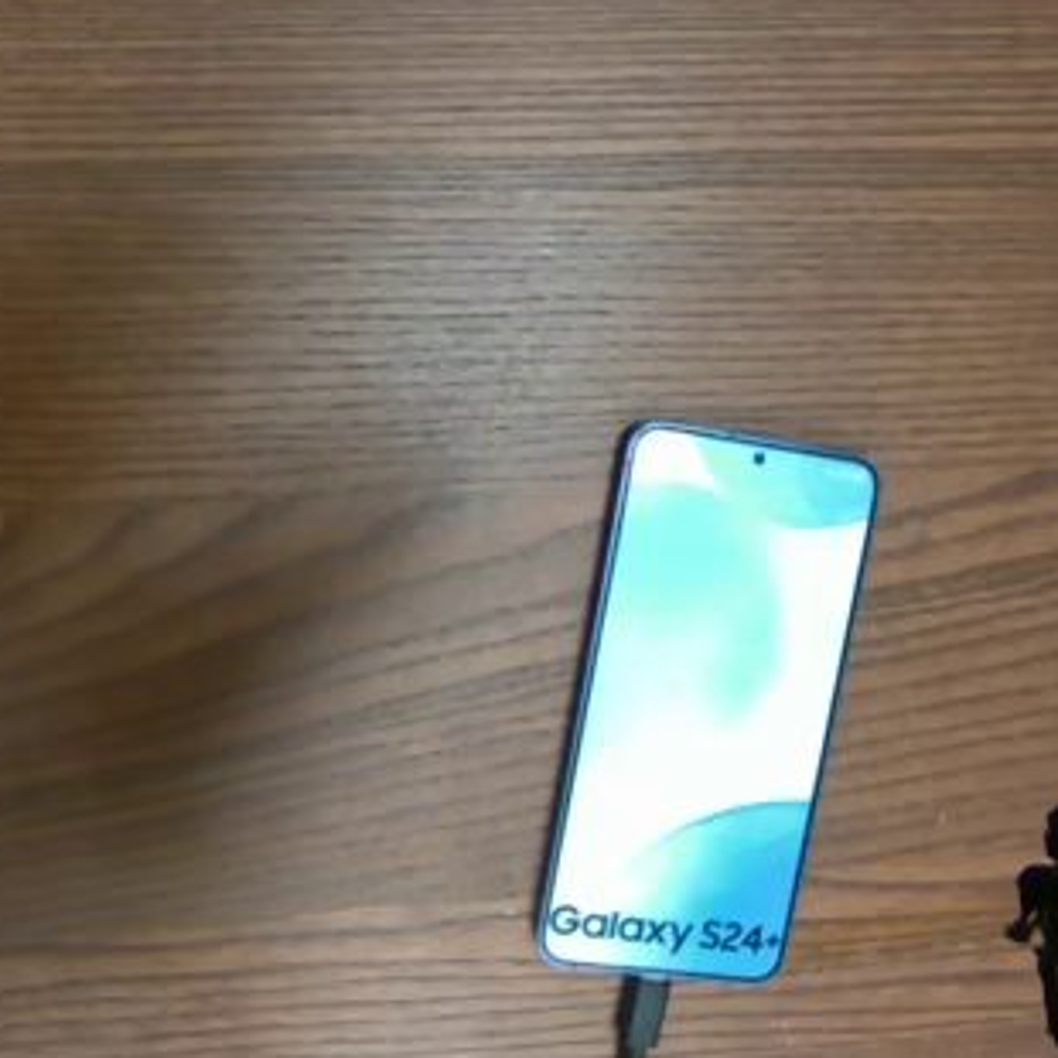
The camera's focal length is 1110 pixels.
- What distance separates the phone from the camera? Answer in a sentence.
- I'd say 311 millimetres.
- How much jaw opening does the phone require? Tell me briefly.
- Roughly 75 millimetres.
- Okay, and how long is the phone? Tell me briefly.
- Around 157 millimetres, longest side.
